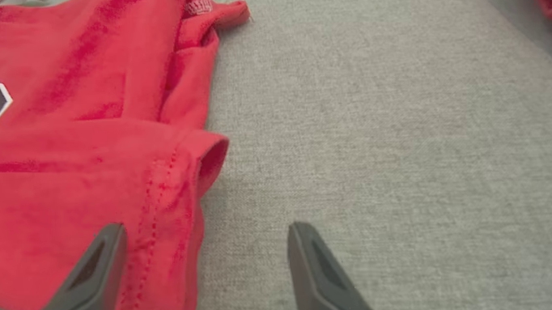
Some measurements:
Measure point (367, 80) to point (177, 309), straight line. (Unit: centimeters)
That's roughly 14.1 centimeters.
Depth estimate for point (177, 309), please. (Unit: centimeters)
That's 10.1 centimeters.
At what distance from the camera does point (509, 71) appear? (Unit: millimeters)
Approximately 205 millimeters.
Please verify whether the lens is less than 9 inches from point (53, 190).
Yep
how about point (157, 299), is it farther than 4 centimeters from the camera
Yep
